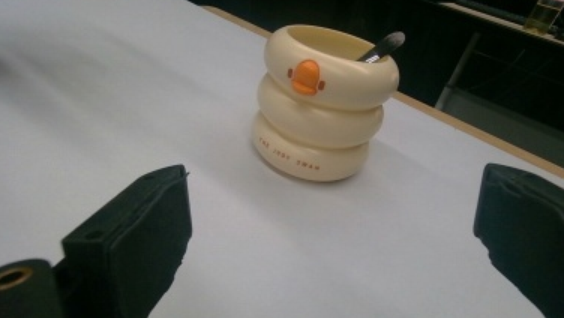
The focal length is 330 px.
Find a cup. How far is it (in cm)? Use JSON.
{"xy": [323, 93], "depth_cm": 21.0}
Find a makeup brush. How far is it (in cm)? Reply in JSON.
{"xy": [392, 41], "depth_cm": 24.3}
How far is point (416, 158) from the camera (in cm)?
33.9
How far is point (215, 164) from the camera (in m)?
0.25
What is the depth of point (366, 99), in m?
0.22
